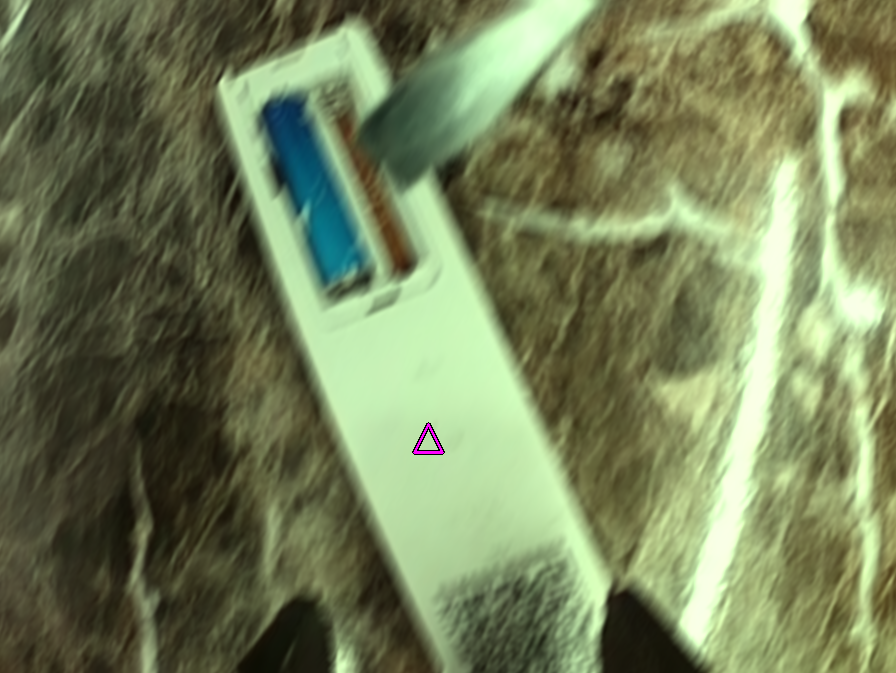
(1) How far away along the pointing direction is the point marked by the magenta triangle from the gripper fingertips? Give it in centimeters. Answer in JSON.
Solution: {"answer_cm": 3.3}
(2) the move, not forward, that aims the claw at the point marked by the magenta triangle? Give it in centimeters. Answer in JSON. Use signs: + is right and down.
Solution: {"right_cm": -0.7, "down_cm": -1.0}
